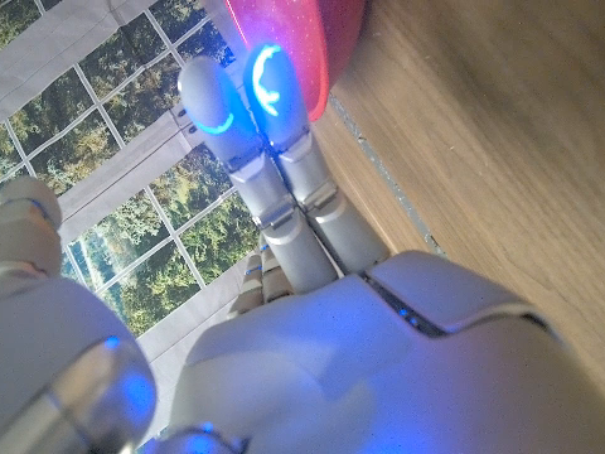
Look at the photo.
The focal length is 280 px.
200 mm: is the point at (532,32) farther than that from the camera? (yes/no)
No.
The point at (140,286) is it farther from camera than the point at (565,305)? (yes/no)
Yes.
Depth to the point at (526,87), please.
Roughly 132 mm.
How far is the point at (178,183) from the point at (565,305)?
Roughly 556 mm.
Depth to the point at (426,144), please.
Roughly 207 mm.
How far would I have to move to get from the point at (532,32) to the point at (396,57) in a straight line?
Roughly 79 mm.
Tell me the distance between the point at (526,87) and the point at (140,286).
Roughly 577 mm.
